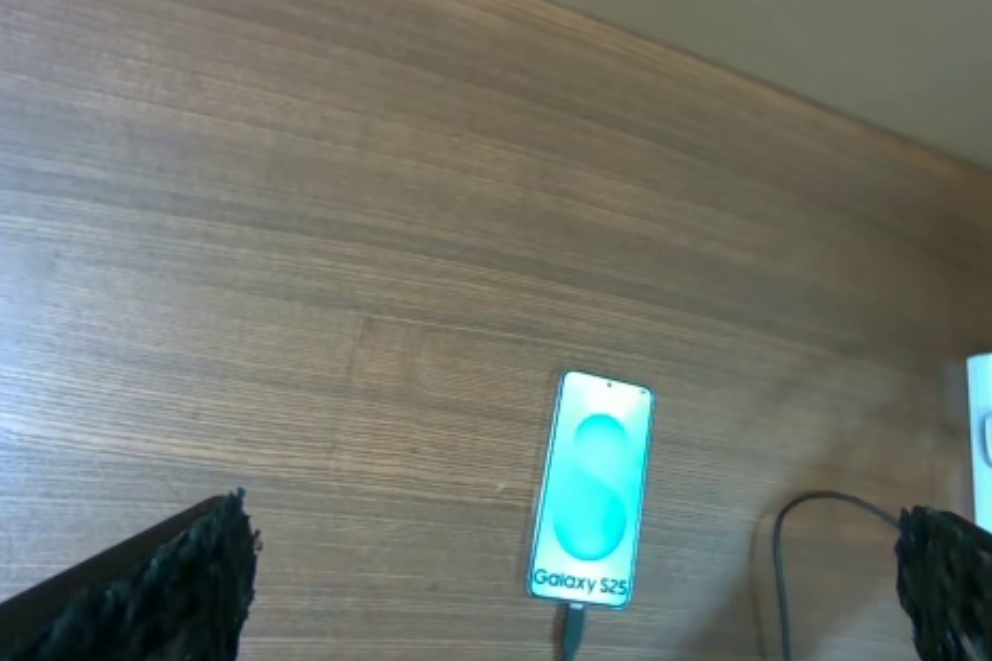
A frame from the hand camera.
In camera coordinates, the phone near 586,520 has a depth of 45 centimeters.
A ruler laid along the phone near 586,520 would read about 15 centimeters.
